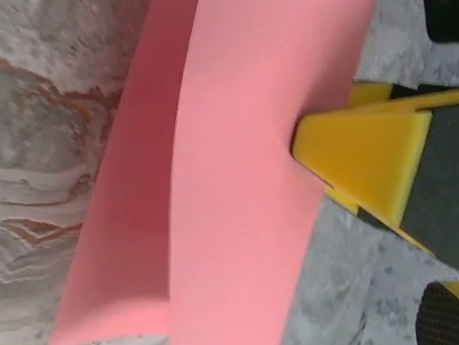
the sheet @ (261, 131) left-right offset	Right by 2 cm
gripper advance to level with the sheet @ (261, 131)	8 cm
